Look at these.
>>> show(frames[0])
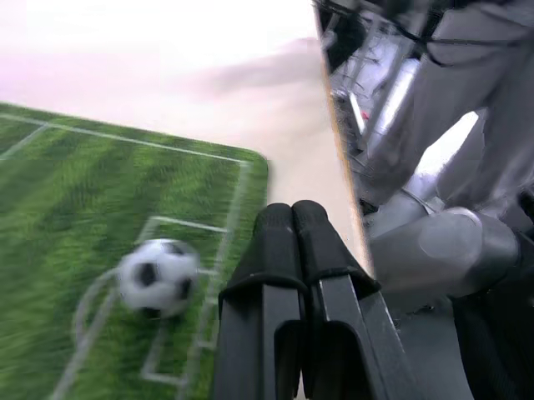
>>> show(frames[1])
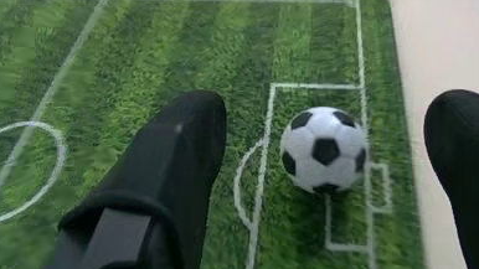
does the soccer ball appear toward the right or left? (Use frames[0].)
left
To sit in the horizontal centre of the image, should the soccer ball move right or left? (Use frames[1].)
left
